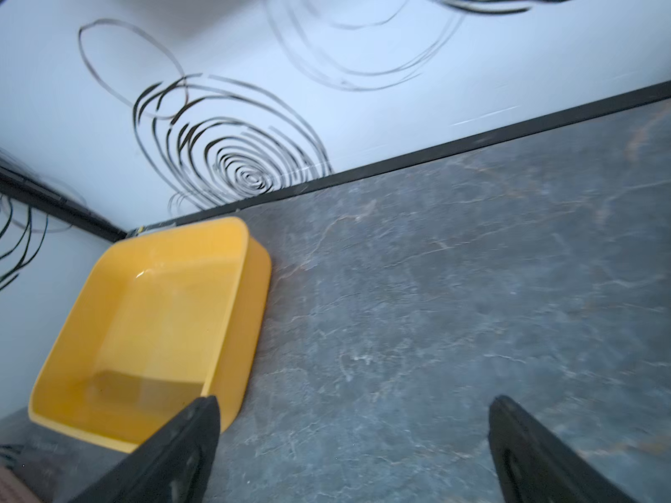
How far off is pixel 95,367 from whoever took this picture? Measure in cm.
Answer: About 48.5 centimetres.
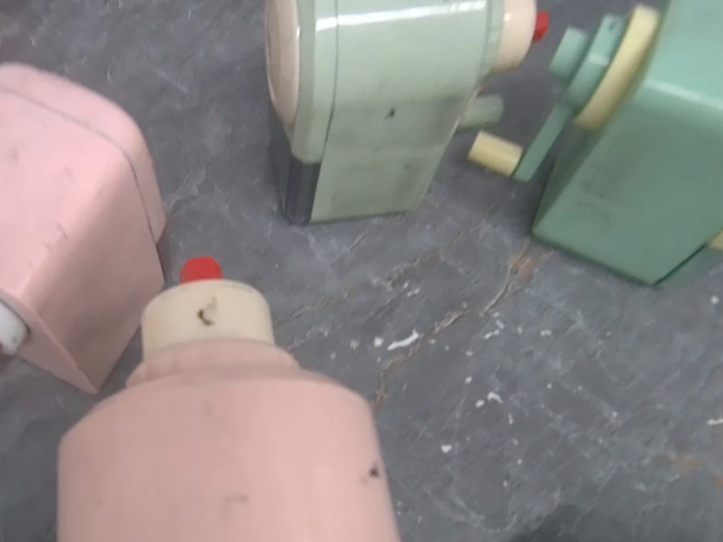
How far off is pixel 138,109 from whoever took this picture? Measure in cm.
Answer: About 25.3 centimetres.
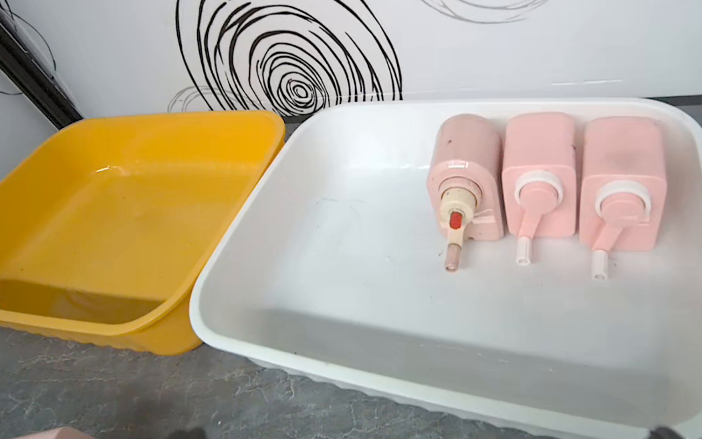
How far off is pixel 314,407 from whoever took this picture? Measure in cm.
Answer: About 34.7 centimetres.
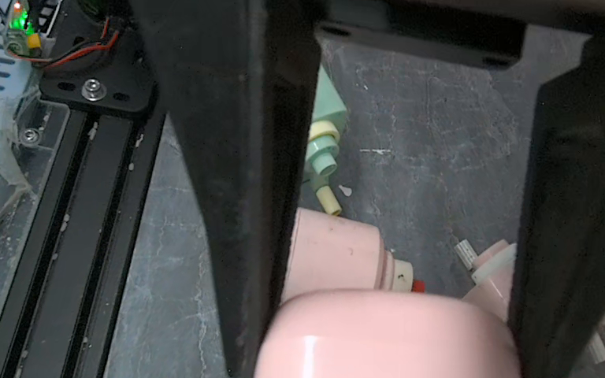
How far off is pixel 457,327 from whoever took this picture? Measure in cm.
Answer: About 9.8 centimetres.
